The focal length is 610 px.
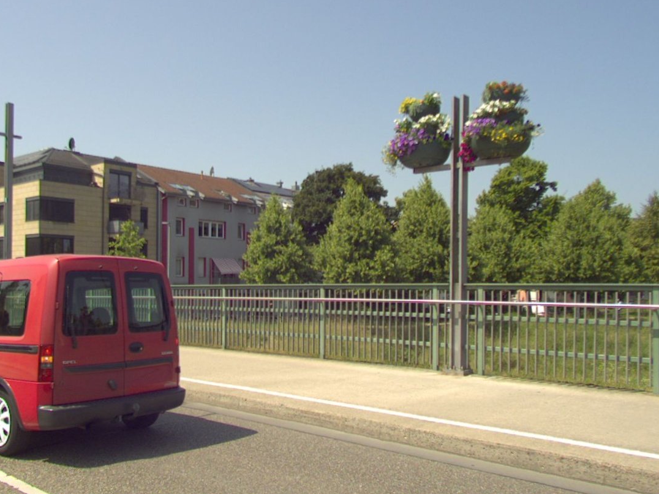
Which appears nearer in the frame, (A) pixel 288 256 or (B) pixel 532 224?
(A) pixel 288 256

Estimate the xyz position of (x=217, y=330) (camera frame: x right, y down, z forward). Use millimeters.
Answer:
(-986, 718, 5295)

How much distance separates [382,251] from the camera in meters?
35.0

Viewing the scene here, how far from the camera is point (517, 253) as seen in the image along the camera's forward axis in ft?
146

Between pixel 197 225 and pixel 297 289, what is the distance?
44.3m

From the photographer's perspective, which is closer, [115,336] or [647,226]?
[115,336]

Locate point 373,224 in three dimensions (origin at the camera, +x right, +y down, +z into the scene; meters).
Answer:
(2.40, -1.21, 35.29)

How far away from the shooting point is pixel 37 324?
5590 millimetres

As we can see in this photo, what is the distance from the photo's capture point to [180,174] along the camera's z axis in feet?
196

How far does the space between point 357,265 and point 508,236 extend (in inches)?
625

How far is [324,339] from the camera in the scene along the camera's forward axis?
10637 mm

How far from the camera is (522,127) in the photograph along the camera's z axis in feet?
28.3

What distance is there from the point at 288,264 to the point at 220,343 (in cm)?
3304

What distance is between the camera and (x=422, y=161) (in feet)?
31.2

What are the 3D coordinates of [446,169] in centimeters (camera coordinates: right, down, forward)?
(171, -112, 951)

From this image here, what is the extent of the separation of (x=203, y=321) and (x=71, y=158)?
49242mm

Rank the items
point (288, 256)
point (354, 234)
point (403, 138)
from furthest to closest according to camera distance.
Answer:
point (288, 256)
point (354, 234)
point (403, 138)

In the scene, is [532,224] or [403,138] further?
[532,224]

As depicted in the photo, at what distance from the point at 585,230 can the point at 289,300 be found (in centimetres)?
4204

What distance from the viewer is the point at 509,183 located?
2518 inches

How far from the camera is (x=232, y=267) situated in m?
56.3

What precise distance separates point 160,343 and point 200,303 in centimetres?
80

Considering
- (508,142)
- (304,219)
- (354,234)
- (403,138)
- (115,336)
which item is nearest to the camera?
(115,336)
